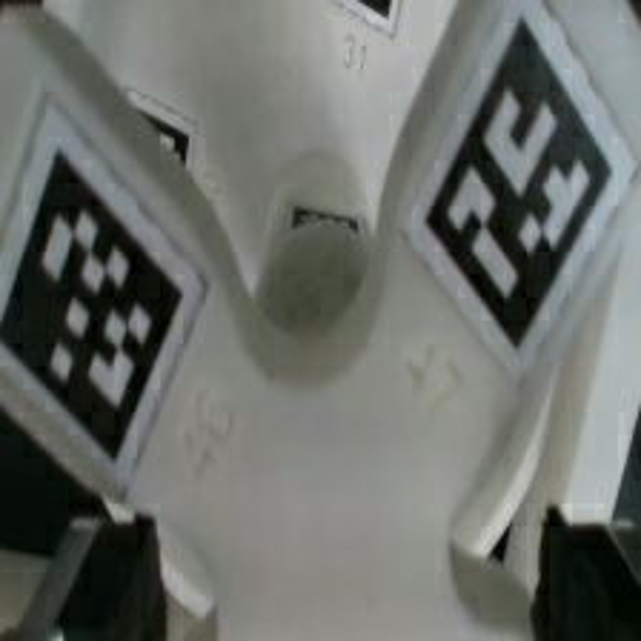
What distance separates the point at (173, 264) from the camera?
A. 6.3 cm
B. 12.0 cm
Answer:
A. 6.3 cm
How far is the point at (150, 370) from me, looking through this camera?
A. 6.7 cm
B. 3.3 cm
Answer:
A. 6.7 cm
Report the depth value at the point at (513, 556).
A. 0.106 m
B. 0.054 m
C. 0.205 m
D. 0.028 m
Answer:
C. 0.205 m
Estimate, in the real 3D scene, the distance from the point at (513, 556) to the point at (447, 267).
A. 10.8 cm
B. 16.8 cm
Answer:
B. 16.8 cm
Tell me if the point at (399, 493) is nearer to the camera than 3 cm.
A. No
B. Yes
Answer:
A. No
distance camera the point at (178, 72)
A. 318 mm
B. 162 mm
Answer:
B. 162 mm
